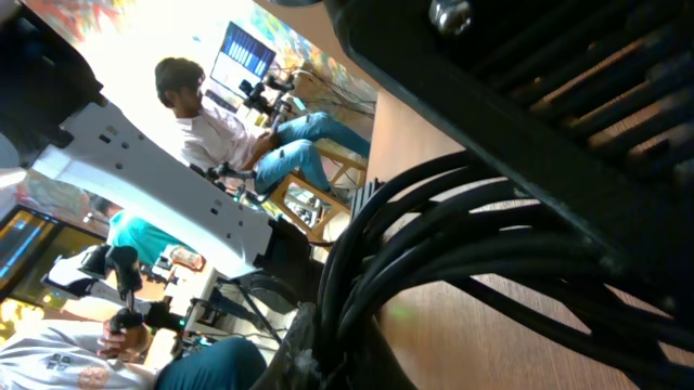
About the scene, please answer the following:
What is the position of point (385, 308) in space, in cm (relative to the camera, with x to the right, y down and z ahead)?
(4.9, 13.4, 41.3)

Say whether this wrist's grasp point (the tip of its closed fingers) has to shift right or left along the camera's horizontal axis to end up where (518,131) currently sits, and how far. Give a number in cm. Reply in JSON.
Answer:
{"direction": "right", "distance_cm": 2.9}

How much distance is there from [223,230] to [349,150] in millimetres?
1595

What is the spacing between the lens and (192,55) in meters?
2.496

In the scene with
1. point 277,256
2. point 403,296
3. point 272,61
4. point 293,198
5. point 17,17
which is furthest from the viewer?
point 272,61

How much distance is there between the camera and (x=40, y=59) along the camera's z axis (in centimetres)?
25.1

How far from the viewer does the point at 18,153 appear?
246 millimetres

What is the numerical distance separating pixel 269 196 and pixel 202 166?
37.4cm

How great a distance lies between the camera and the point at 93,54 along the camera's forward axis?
2541mm

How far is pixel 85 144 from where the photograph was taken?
265 mm

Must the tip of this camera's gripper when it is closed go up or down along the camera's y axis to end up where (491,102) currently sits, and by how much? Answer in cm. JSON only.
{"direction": "up", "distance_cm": 5.0}

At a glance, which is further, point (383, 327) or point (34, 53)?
point (383, 327)

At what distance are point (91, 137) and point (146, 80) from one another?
2.749 metres

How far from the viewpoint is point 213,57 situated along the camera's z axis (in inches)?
96.19

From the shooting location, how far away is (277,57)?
2471mm

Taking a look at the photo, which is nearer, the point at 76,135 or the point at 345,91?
the point at 76,135

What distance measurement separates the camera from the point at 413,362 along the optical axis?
338mm

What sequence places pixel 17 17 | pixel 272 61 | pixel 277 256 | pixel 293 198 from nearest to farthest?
pixel 17 17 < pixel 277 256 < pixel 293 198 < pixel 272 61

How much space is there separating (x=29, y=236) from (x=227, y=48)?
330.3 centimetres

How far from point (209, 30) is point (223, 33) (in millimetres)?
127

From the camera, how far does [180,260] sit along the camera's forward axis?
64.83 inches

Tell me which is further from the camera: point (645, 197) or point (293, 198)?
point (293, 198)

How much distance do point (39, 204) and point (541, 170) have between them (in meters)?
5.097

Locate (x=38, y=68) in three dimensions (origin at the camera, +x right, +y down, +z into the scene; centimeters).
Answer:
(-21.8, -8.9, 24.9)

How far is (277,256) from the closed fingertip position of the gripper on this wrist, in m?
0.286

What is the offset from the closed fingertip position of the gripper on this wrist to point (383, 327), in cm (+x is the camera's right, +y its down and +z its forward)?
(4.5, 11.7, 30.5)

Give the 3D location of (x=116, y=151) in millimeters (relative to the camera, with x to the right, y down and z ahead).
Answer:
(-184, -35, 282)
